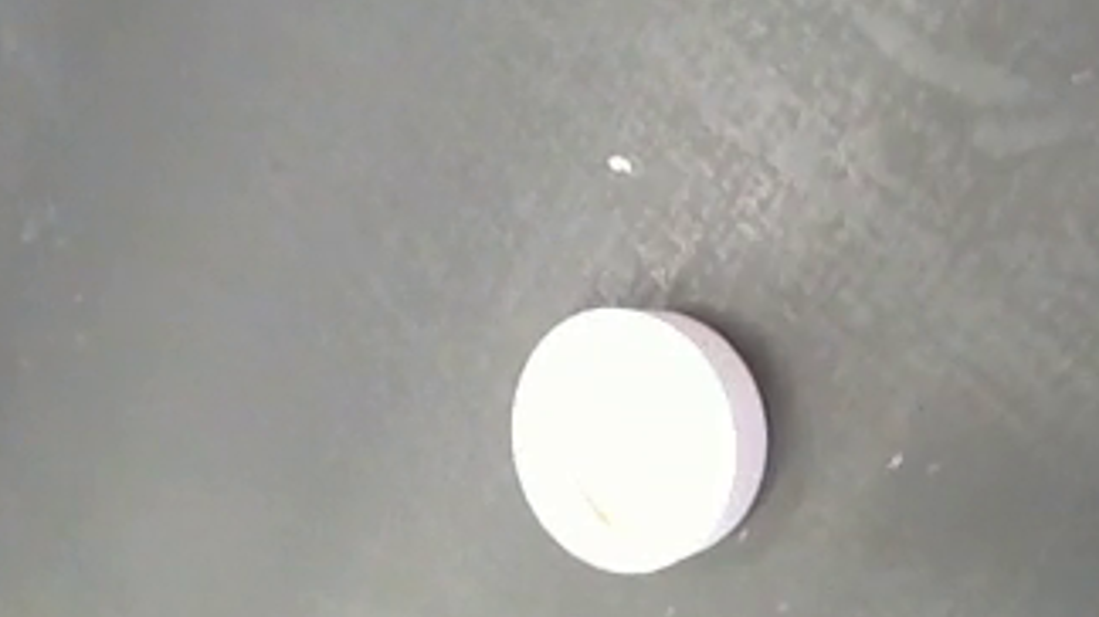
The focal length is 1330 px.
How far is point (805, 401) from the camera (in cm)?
19.2
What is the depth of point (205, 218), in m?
0.27
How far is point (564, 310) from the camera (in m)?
0.22
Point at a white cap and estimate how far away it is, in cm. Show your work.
Pixel: (635, 415)
Opposite edges: (639, 313), (639, 571)
Span in pixels = 571 − 313 = 258 px
Actual span ≈ 3.8 cm
Distance = focal length × actual span / span in pixels = 1330 × 3.8 / 258 = 19.6 cm
